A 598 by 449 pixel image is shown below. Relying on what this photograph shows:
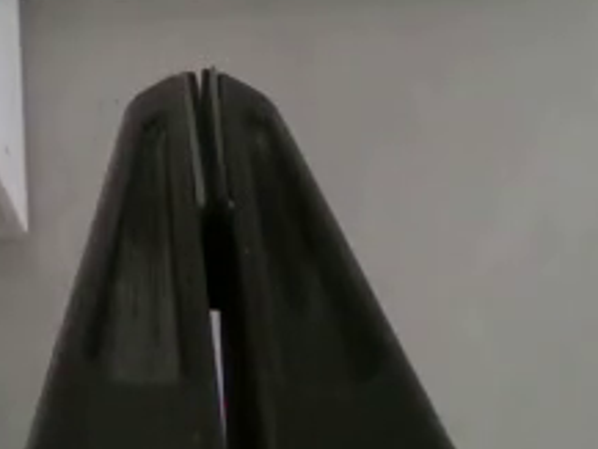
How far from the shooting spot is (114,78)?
92.5 cm

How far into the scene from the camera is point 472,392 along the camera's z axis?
92.1 centimetres

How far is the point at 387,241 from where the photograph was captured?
93.9cm

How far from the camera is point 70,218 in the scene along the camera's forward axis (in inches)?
35.07

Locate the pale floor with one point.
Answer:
(582, 210)

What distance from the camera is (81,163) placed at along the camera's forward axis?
90.8 centimetres
